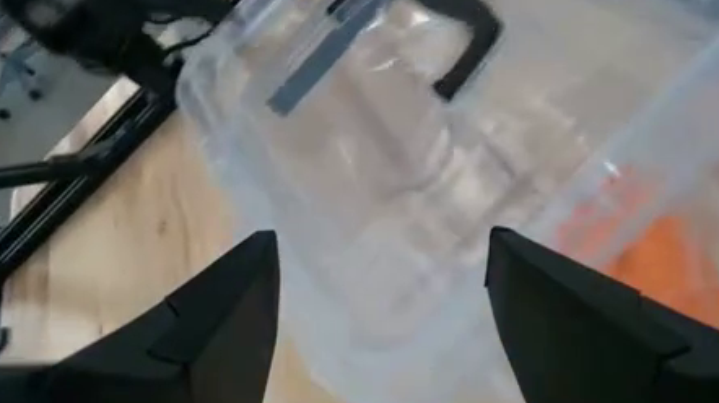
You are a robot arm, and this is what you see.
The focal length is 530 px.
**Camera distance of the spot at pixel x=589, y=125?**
33.3 centimetres

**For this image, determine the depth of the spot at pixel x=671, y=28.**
32.8 centimetres

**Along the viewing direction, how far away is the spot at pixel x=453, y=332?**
32.5 centimetres

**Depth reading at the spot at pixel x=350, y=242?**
39.8 centimetres

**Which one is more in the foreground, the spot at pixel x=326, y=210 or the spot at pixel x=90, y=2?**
The spot at pixel x=90, y=2

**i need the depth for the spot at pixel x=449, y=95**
40.0 centimetres

